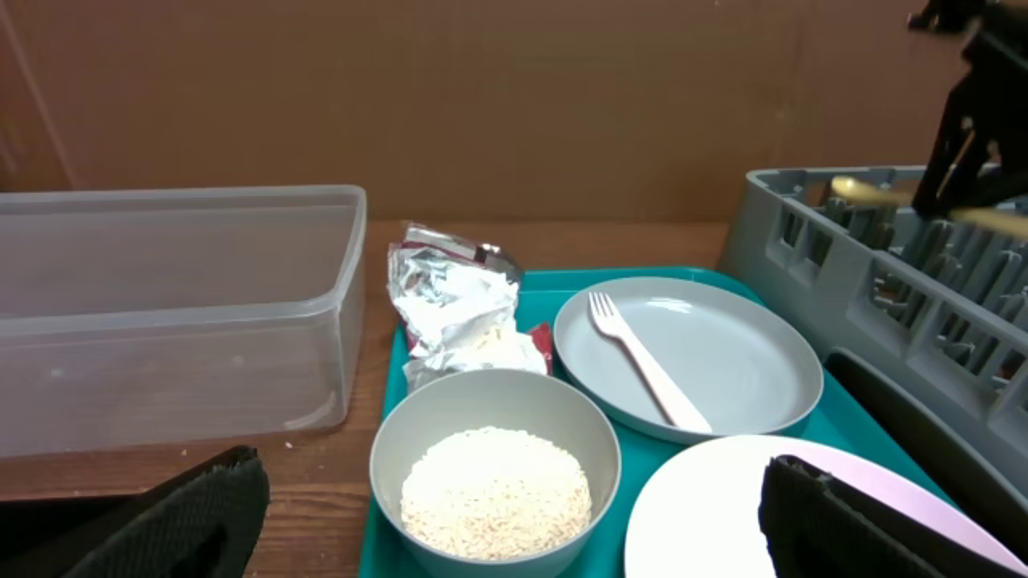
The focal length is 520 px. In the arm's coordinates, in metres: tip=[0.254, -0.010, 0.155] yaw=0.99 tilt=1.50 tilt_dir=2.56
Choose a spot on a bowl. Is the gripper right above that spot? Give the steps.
Bowl: pixel (501, 398)
Spot straight below the gripper: below the picture
Error right in the picture ≈ -0.002 m
Error up in the picture ≈ 0.166 m
Picture right, in the arm's axes = (cos(yaw), sin(yaw)) = (cos(0.99), sin(0.99)) = (0.549, 0.836)
Picture up, in the arm's axes = (-sin(yaw), cos(yaw)) = (-0.836, 0.549)
Move = error right × picture right + error up × picture up = -0.002 × (0.549, 0.836) + 0.166 × (-0.836, 0.549) = (-0.140, 0.089) m
Goal = tip + move = (0.254, -0.010) + (-0.140, 0.089) = (0.114, 0.079) m
Distance to move = √((-0.140)² + 0.089²) = 0.166 m
Lined up (within 0.02 m)? 0.166 ≥ 0.02, so no
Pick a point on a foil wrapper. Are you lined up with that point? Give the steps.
Foil wrapper: pixel (455, 278)
Spot straight below the gripper: below the picture
Error right in the picture ≈ -0.041 m
Error up in the picture ≈ 0.276 m
Picture right, in the arm's axes = (cos(yaw), sin(yaw)) = (cos(0.99), sin(0.99)) = (0.549, 0.836)
Picture up, in the arm's axes = (-sin(yaw), cos(yaw)) = (-0.836, 0.549)
Move = error right × picture right + error up × picture up = -0.041 × (0.549, 0.836) + 0.276 × (-0.836, 0.549) = (-0.253, 0.117) m
Goal = tip + move = (0.254, -0.010) + (-0.253, 0.117) = (0.001, 0.107) m
Distance to move = √((-0.253)² + 0.117²) = 0.279 m
Lined up (within 0.02 m)? 0.279 ≥ 0.02, so no
